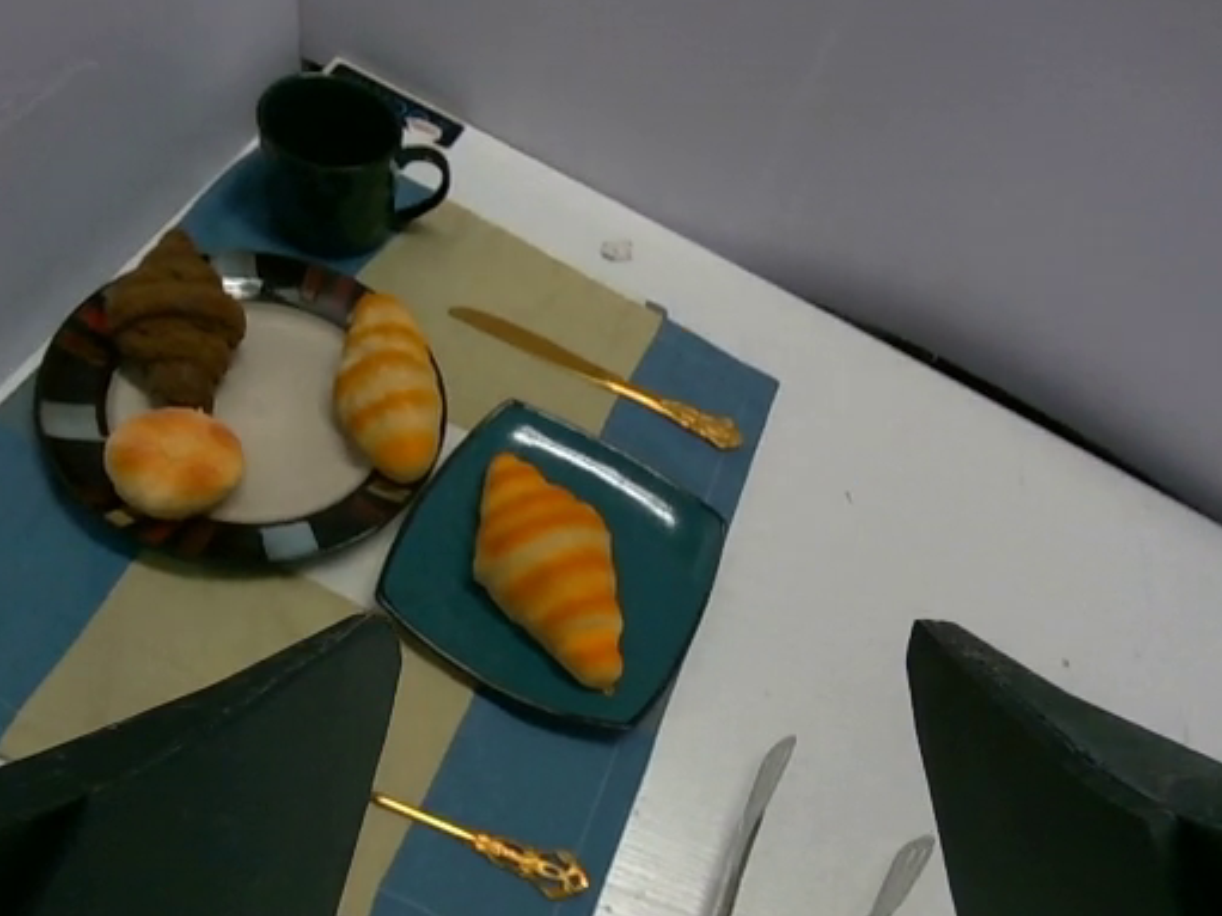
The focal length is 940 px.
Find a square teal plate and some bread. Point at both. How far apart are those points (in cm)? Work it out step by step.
Square teal plate: pixel (673, 536), depth ≈ 61.2 cm
Bread: pixel (553, 568), depth ≈ 53.6 cm
Offset in the image plane ≈ 6.9 cm
Depth offset = 61.2 - 53.6 = 7.6 cm
Total distance = √(offset in the image plane² + depth offset²) = √(6.9² + 7.6²) = 10.3 cm
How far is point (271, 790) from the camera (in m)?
0.11
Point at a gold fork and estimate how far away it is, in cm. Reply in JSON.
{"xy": [474, 840], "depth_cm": 50.4}
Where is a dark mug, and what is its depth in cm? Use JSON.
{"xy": [338, 161], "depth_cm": 62.5}
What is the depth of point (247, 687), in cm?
11.1
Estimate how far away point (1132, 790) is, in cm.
8.0
